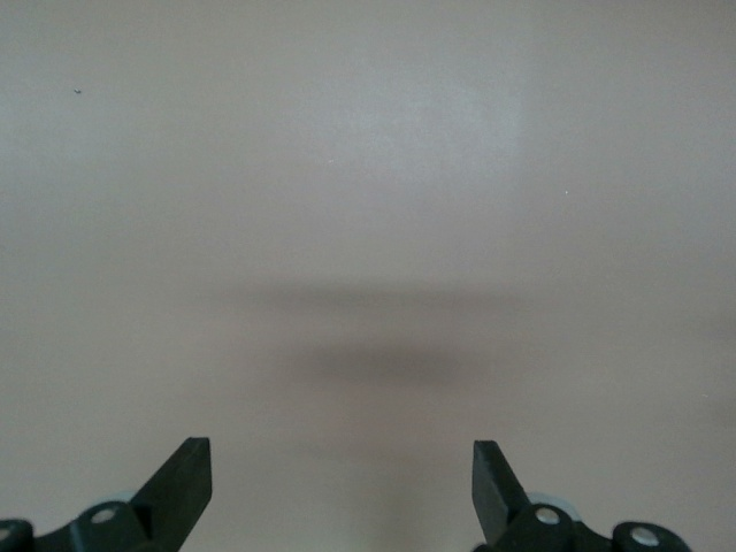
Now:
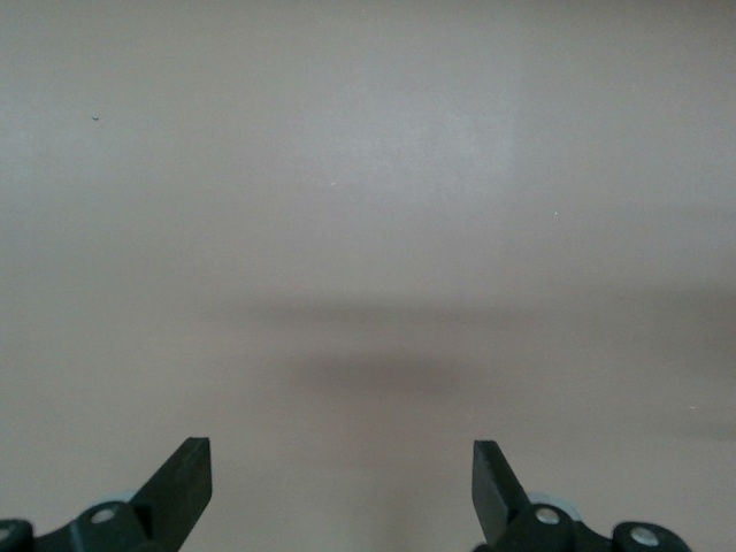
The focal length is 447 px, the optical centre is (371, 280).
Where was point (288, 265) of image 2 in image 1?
[284, 248]
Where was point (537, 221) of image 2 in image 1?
[547, 200]
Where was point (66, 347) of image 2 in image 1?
[53, 335]
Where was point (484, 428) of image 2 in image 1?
[489, 417]
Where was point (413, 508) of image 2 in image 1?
[415, 499]
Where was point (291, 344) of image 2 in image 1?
[288, 331]
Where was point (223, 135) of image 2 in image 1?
[214, 110]
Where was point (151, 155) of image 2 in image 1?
[137, 132]
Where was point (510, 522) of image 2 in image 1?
on the gripper
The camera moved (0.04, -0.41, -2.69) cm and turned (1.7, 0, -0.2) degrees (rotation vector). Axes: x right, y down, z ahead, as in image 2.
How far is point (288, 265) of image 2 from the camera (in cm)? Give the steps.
Same point in image 1: (284, 248)
Lens distortion: small
Without the rotation = (284, 248) rotated by (-1.7, 0, 0.2) degrees = (284, 261)
Parallax in x = 284 - 288 = -4 px, too small to triangulate
Estimated depth ≈ 56.3 cm
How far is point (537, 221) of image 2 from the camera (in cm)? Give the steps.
Same point in image 1: (547, 200)
Lens distortion: small
Without the rotation = (547, 200) rotated by (-1.7, 0, 0.2) degrees = (546, 214)
Parallax in x = 546 - 537 = 9 px, too small to triangulate
Estimated depth ≈ 53.6 cm
